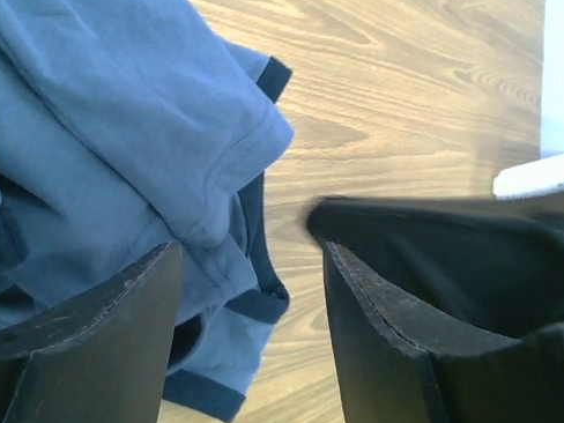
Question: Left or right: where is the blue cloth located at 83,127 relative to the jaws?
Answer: left

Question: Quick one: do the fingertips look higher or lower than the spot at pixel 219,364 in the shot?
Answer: higher

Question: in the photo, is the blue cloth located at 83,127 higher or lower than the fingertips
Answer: higher

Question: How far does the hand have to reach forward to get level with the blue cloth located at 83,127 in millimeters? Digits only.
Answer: 34

